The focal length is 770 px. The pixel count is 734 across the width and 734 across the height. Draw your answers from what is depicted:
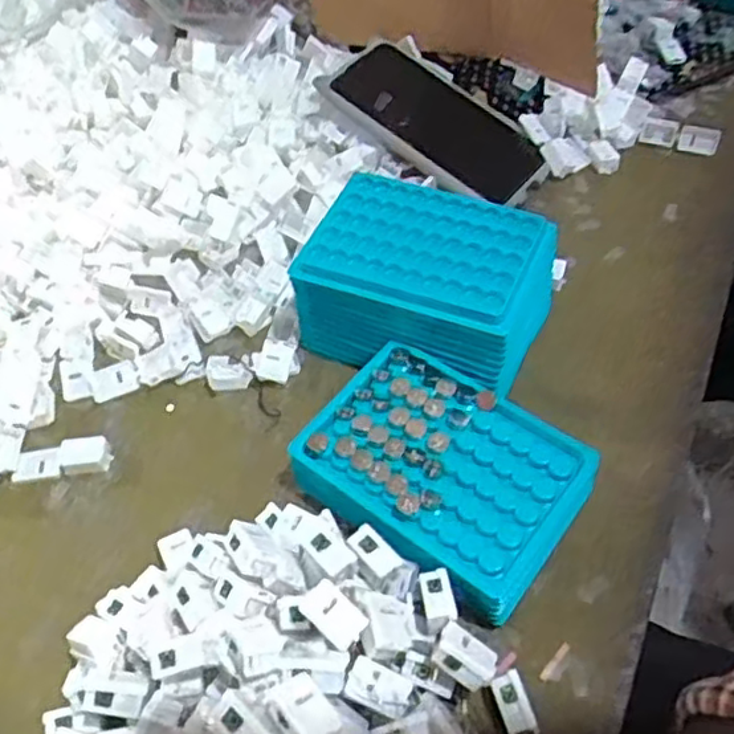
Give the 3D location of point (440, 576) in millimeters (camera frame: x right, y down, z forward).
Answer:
(34, 98, 358)

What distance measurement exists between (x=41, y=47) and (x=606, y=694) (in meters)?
0.608

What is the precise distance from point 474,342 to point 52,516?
0.249 meters

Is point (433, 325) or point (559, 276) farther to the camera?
point (559, 276)

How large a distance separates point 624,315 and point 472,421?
147 mm

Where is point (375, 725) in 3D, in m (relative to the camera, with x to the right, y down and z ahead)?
(0.004, 0.146, 0.314)

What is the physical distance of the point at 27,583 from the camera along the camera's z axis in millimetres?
397

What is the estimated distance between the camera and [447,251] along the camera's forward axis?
430 mm

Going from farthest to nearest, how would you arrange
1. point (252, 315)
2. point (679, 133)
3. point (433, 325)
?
point (679, 133) → point (252, 315) → point (433, 325)

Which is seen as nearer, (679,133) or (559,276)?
(559,276)

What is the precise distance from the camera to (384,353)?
1.443 ft

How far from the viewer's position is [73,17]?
62.8 cm

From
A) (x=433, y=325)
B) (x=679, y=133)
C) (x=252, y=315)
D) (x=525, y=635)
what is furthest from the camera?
(x=679, y=133)

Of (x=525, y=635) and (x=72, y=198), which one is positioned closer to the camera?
(x=525, y=635)

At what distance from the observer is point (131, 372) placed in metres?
0.471

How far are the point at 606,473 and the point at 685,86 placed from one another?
0.360 meters

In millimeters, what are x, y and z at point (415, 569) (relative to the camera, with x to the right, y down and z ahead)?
(23, 98, 375)

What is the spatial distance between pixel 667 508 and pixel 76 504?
321mm

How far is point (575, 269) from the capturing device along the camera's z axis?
506 millimetres

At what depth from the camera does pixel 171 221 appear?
52.9 centimetres

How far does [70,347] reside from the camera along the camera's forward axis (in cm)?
48.6

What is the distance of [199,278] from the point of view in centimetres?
50.7

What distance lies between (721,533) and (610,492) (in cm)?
82.2
